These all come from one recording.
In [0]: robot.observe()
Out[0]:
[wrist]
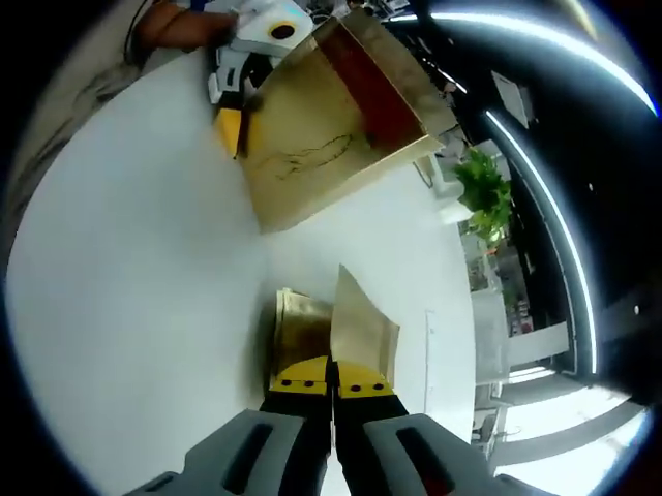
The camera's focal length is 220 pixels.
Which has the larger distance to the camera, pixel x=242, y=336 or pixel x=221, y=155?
pixel x=221, y=155

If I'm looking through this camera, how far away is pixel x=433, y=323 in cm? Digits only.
42.6

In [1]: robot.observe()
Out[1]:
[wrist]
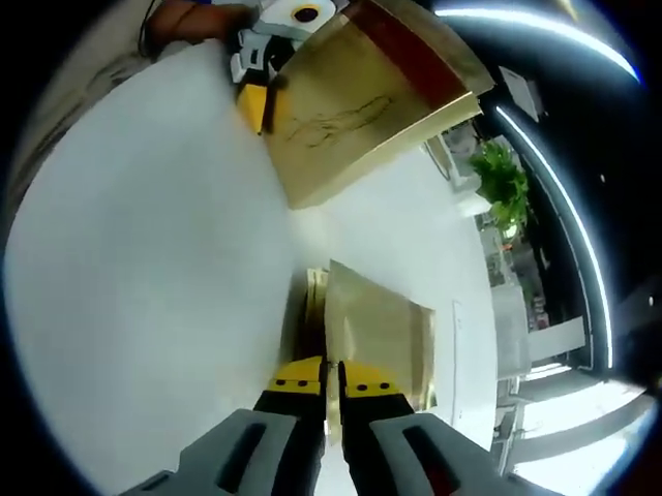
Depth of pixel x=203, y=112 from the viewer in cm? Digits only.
13.1

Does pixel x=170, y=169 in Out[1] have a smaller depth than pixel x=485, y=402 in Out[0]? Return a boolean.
True

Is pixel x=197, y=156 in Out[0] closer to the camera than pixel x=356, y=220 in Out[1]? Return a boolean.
True

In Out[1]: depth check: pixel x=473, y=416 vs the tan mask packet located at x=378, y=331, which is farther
pixel x=473, y=416

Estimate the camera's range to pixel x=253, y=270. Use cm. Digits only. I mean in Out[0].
16.8

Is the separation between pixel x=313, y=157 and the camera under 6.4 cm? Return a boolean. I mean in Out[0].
False

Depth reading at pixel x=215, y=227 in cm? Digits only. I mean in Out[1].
12.4

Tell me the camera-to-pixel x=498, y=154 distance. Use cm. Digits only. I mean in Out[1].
55.3

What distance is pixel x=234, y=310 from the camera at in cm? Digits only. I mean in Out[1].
11.8

